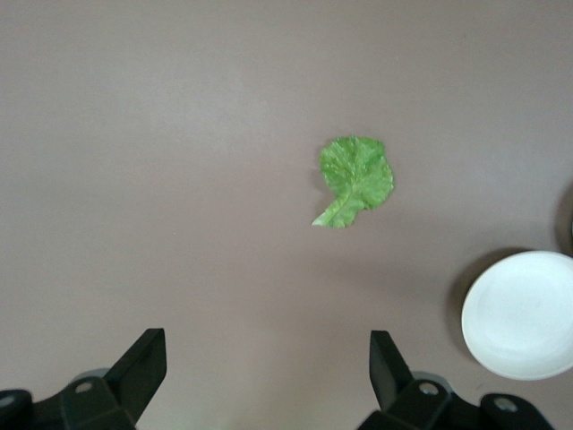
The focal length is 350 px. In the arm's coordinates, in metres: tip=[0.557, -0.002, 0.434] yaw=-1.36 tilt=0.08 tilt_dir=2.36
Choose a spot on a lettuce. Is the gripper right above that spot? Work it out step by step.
Lettuce: at (356, 172)
Spot straight below the gripper: (299, 222)
Offset right in the image ~ 0.095 m
Offset up in the image ~ 0.082 m
Image right, in the arm's axes = (cos(yaw), sin(yaw)) = (cos(-1.36), sin(-1.36)) = (0.209, -0.978)
Image up, in the arm's axes = (-sin(yaw), cos(yaw)) = (0.978, 0.209)
Move = offset right * image right + offset up * image up = 0.095 * (0.209, -0.978) + 0.082 * (0.978, 0.209) = (0.100, -0.076) m
Goal = tip + move = (0.557, -0.002) + (0.100, -0.076) = (0.657, -0.078) m
Length of the move = sqrt(0.100**2 + (-0.076)**2) = 0.126 m
Lined up (within 0.02 m)? 0.126 >= 0.02, so no
